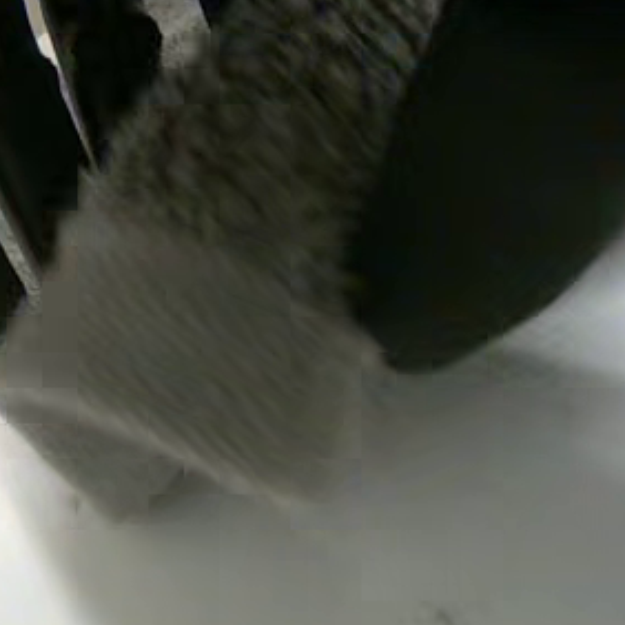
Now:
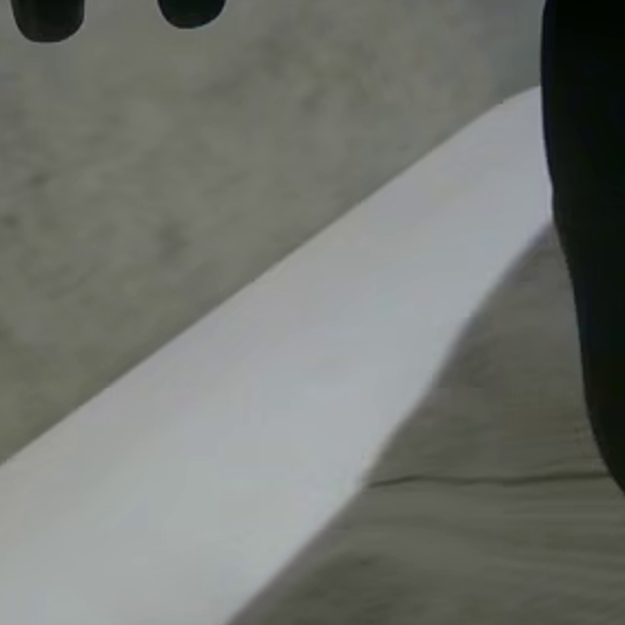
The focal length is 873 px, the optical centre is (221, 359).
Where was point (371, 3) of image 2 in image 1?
out of view
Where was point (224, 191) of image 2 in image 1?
out of view
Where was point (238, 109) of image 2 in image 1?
out of view
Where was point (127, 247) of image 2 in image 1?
out of view
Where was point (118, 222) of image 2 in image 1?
out of view
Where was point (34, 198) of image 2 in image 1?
out of view
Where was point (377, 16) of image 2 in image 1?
out of view
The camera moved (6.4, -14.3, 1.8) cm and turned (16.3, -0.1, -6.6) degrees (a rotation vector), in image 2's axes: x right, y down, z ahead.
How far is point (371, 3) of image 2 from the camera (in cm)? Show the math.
Same point in image 1: out of view, so can't triangulate
Depth by eye ≈ 77.7 cm
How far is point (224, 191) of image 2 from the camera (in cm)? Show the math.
Same point in image 1: out of view, so can't triangulate
Depth by eye ≈ 72.6 cm
